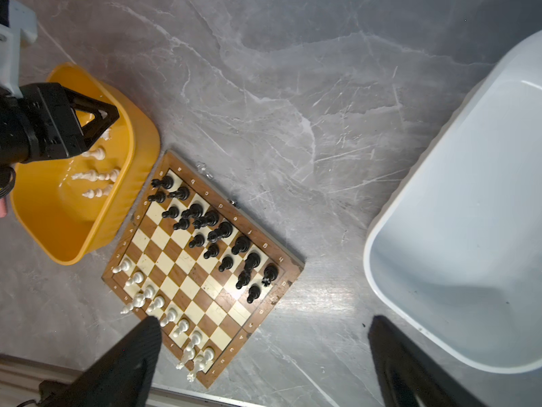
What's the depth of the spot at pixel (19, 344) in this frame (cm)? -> around 49cm
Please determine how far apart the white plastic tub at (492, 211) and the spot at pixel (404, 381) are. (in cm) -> around 25cm
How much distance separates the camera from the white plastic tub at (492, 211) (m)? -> around 0.24m
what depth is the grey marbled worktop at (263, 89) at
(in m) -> around 0.28m
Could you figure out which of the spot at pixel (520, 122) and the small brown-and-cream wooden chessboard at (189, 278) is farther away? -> the small brown-and-cream wooden chessboard at (189, 278)
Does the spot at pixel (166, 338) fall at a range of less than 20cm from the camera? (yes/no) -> no
